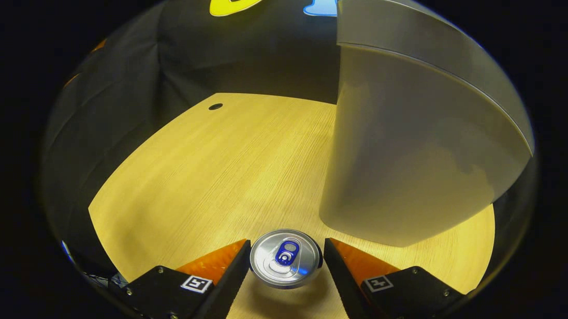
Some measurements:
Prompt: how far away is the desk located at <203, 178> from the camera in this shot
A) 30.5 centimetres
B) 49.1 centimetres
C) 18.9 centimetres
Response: A)

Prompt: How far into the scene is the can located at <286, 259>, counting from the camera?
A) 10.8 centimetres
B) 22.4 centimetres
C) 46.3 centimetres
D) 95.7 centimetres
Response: A)

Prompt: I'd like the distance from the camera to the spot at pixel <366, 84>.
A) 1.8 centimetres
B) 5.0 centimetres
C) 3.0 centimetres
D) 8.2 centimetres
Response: D)

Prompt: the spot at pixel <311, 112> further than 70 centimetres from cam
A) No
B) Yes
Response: A)

